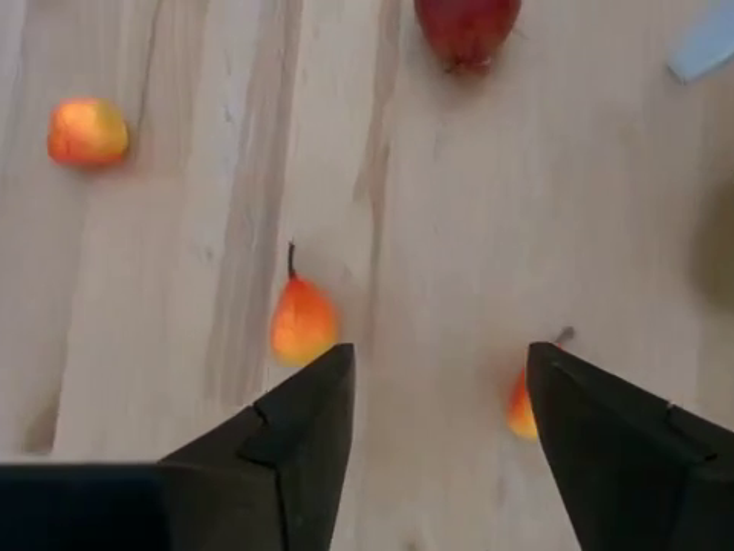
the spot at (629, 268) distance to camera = 21 centimeters.
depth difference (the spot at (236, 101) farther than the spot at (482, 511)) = 3 centimeters.
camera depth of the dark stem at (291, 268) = 22 centimeters.
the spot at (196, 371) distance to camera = 23 centimeters.
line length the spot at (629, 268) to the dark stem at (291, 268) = 15 centimeters.
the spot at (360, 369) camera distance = 22 centimeters.
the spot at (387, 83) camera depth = 23 centimeters.
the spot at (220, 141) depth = 24 centimeters.
